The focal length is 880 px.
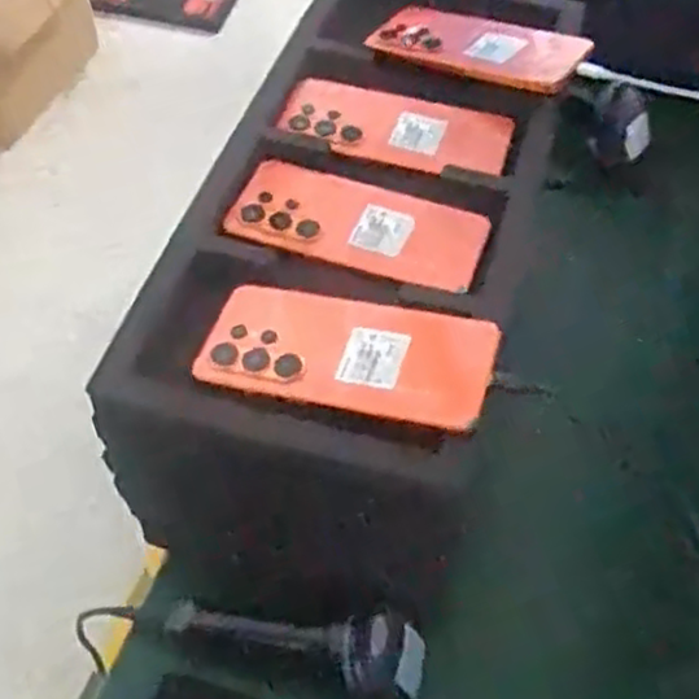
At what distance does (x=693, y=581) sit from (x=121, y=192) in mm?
1582

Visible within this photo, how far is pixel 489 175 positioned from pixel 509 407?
191 millimetres

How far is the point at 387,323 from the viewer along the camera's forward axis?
521mm

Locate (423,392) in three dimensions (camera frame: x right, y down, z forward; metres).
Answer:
(0.041, 0.024, 0.488)

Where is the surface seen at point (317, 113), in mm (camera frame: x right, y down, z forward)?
(-24, -175, 651)

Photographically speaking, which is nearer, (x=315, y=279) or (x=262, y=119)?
(x=315, y=279)

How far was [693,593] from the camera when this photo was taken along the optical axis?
0.582 meters

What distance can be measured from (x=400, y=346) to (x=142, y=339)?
0.149m

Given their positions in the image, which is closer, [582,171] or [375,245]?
[375,245]

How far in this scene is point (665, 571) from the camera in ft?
1.932

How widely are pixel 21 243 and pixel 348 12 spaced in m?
1.271

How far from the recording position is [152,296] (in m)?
0.539

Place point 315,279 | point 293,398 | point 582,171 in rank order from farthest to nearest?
1. point 582,171
2. point 315,279
3. point 293,398

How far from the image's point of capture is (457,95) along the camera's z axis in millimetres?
668

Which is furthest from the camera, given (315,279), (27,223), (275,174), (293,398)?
(27,223)

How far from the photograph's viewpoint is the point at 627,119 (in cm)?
89.2

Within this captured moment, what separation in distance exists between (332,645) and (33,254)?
56.01 inches

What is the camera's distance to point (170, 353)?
1.682ft

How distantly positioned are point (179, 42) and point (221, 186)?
172.2 cm

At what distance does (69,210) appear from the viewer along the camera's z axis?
6.144 feet

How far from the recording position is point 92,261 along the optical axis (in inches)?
70.78

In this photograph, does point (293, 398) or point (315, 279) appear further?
point (315, 279)

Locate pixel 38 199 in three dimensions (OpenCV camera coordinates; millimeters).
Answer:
(-659, -319, 1872)
